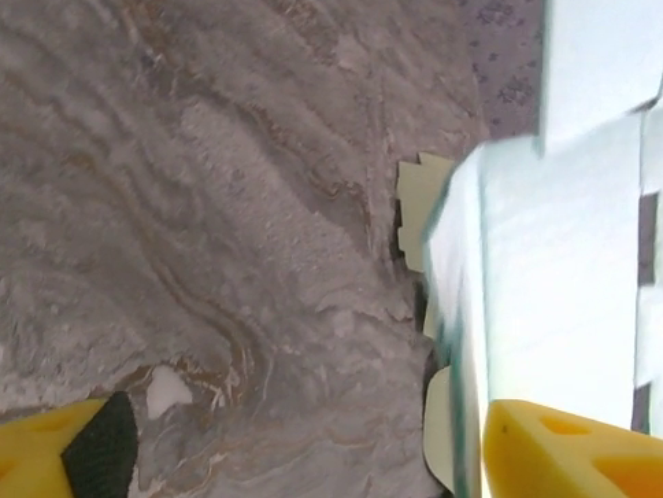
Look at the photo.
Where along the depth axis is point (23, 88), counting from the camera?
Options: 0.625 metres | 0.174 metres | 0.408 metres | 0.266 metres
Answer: 0.174 metres
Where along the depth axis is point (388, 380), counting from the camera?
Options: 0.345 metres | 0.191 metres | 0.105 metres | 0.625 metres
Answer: 0.345 metres
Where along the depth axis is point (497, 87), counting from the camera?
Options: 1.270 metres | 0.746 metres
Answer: 0.746 metres
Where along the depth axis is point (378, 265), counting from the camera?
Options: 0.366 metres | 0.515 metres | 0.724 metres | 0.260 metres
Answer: 0.366 metres
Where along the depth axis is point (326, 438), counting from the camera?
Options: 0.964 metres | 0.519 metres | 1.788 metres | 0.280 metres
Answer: 0.280 metres
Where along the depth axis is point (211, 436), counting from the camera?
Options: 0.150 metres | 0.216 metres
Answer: 0.216 metres
